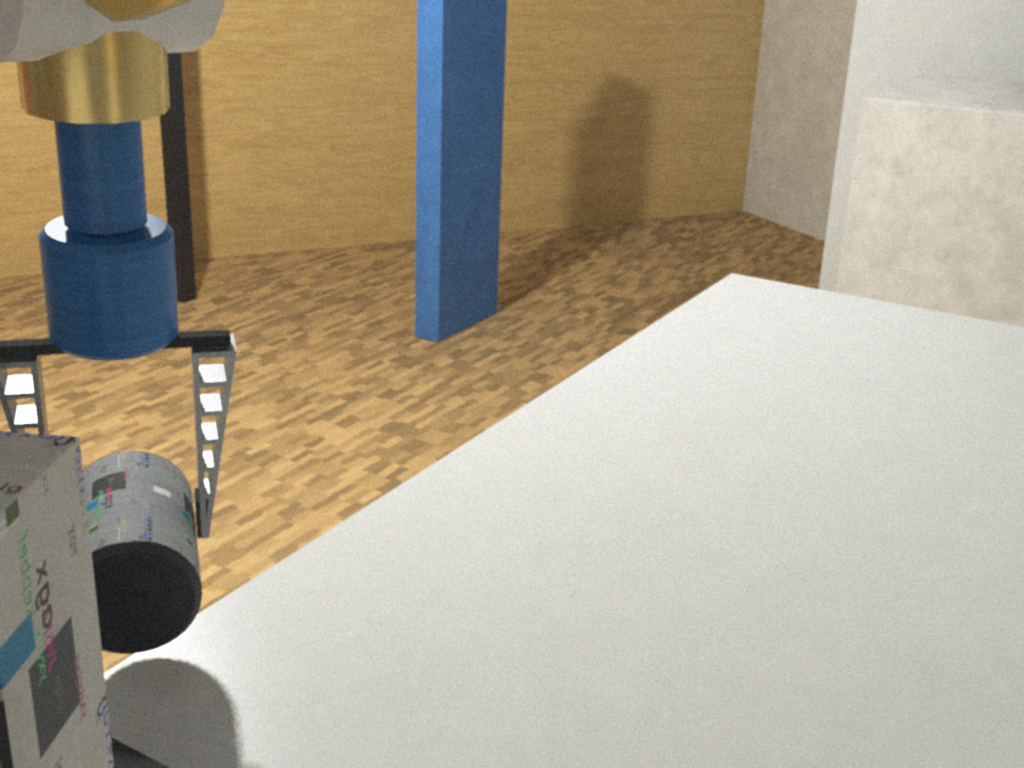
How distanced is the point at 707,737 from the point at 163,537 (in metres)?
0.321

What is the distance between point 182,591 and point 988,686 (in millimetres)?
479

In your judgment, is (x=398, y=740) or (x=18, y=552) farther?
(x=398, y=740)

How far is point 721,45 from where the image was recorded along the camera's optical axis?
4343 millimetres

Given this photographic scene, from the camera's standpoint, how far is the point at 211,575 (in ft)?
6.642

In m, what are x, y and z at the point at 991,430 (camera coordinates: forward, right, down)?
(1.101, 0.437, 0.042)

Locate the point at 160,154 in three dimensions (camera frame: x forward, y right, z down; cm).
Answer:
(359.9, -104.6, -68.3)

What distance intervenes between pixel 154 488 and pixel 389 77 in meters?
3.301

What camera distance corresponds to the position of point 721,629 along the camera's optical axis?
78.0 cm

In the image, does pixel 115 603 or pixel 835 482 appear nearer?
pixel 115 603

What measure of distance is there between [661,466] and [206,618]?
404mm

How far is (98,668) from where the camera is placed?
1.152 ft

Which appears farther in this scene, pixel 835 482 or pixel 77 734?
pixel 835 482

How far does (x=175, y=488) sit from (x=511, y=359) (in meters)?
2.328

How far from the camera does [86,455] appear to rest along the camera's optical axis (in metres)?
2.435

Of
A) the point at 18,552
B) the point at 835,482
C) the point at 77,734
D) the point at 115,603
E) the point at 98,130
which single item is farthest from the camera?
the point at 835,482

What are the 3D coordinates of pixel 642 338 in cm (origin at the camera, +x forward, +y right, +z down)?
(130.3, 14.1, -4.9)

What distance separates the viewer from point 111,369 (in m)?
2.875

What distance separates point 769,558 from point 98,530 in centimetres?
46.3

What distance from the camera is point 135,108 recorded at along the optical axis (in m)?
0.573

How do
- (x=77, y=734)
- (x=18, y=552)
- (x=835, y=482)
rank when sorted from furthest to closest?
(x=835, y=482), (x=77, y=734), (x=18, y=552)

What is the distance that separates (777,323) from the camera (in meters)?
1.367

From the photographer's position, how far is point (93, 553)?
642mm
